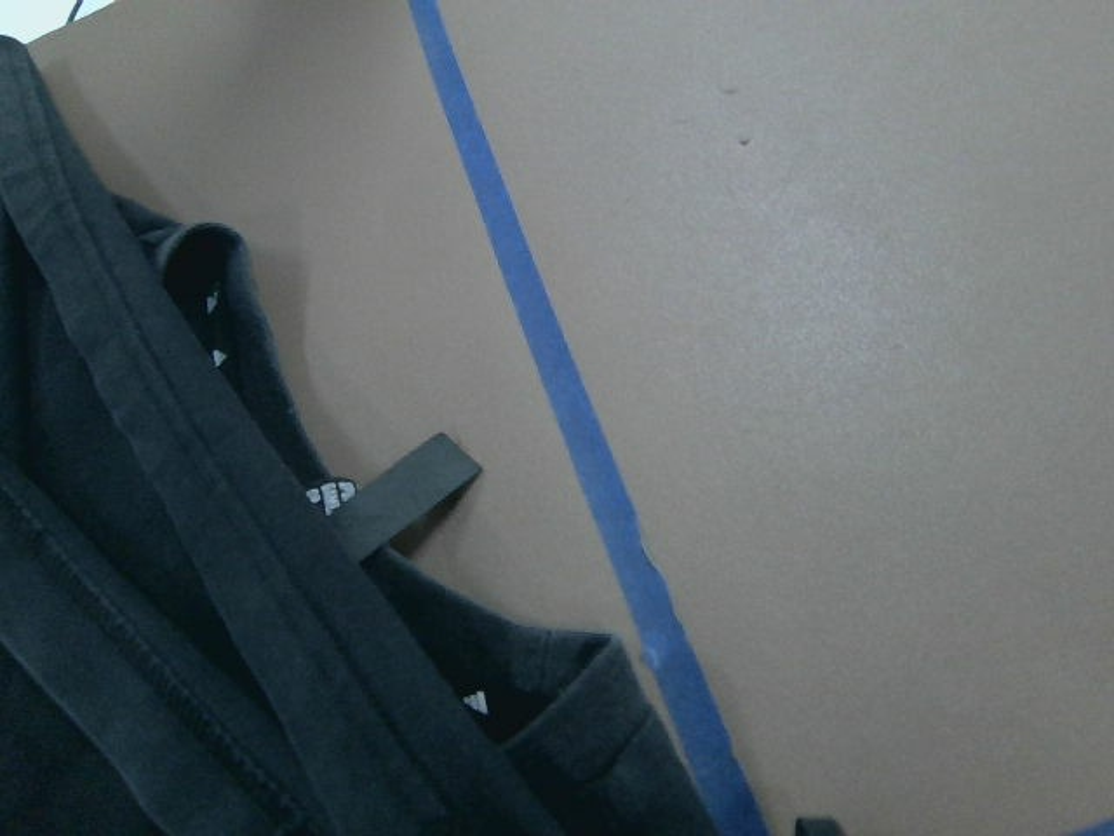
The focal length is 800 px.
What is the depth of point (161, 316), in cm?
24.0
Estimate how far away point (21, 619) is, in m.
0.199
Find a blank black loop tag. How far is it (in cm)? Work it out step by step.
Pixel: (409, 497)
Opposite edges: (344, 536), (465, 451)
Span in pixels = sqrt((465 - 344)**2 + (536 - 451)**2) = 148 px
Physical span ~ 3.7 cm
Distance = focal length * physical span / span in pixels = 800 * 3.7 / 148 = 20.0 cm
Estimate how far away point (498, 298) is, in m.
0.231
